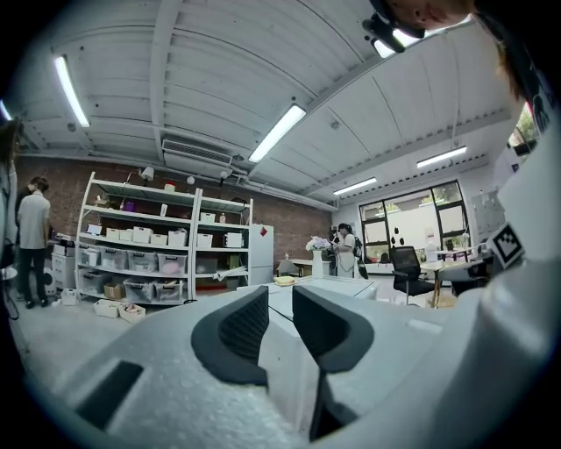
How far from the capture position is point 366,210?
15.008ft

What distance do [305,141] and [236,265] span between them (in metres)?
2.65

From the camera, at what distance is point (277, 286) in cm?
83.2

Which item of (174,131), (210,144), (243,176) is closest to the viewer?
(174,131)

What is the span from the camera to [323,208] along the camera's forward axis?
4.94m

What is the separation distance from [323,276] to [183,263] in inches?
76.12

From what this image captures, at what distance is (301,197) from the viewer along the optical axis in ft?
12.73

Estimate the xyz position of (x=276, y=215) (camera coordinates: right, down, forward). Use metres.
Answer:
(-0.095, -0.154, 3.708)

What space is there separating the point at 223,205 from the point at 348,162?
9.561ft

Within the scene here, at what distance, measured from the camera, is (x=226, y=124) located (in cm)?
176.1

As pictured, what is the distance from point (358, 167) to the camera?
2807 mm

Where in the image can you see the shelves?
(134, 246)

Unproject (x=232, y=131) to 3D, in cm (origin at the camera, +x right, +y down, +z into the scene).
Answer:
(-79.3, -149.6, 191.9)

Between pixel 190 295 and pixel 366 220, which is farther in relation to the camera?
pixel 366 220

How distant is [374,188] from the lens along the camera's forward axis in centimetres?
399.5

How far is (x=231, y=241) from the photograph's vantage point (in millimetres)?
2233

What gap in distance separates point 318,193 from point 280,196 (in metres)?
1.54

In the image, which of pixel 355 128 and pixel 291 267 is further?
pixel 291 267
